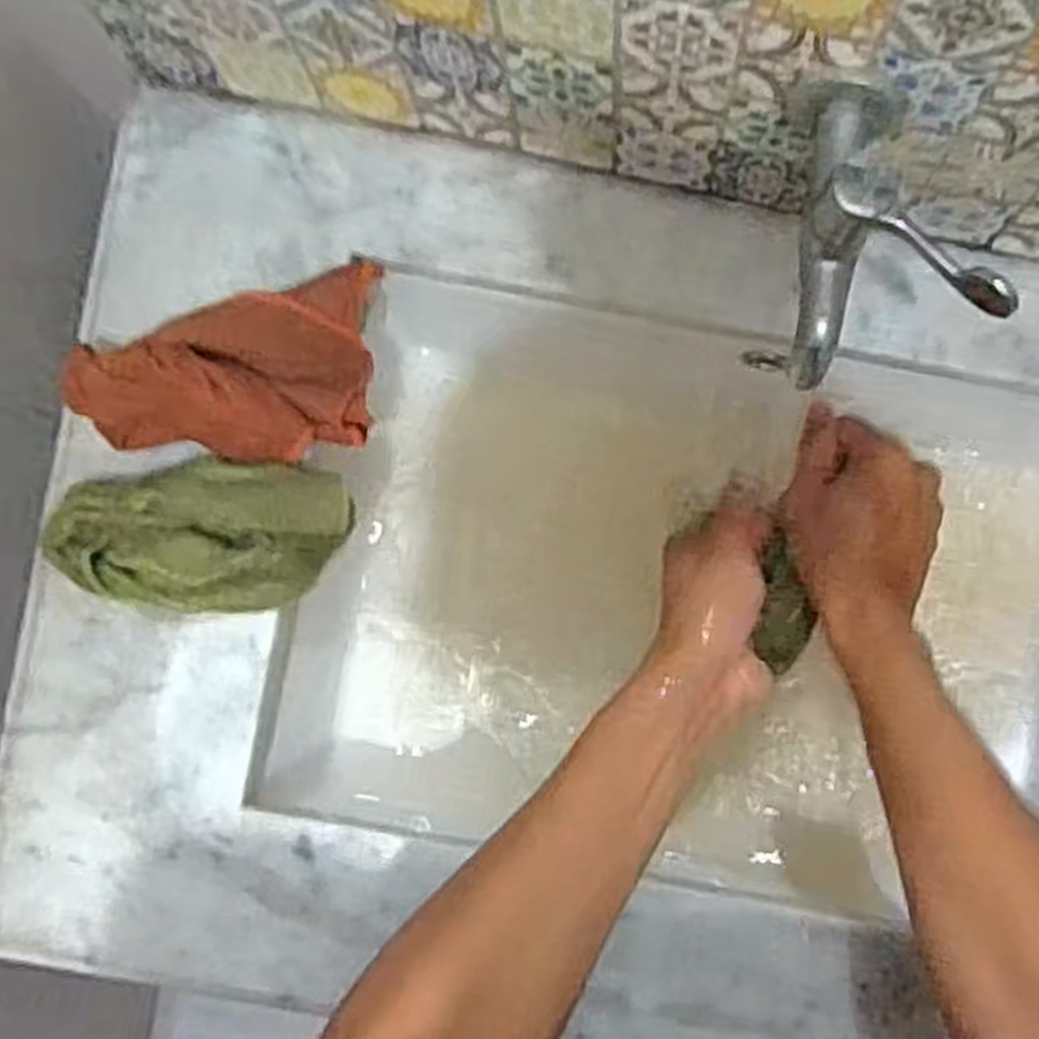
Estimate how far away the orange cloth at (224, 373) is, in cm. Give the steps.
Edge pixels: (61, 378), (382, 280)
True size ≈ 16.4 cm
Size in pixels = √((382 − 61)² + (378 − 280)²) = 336 px
Focal length ≈ 1020 px
Depth = focal length × true size ÷ size in pixels = 1020 × 16.4 ÷ 336 = 49.8 cm
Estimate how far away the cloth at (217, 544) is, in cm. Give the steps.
Edge pixels: (40, 534), (350, 534)
True size ≈ 15.3 cm
Size in pixels = 350 − 40 = 310 px
Depth = focal length × true size ÷ size in pixels = 1020 × 15.3 ÷ 310 = 50.3 cm
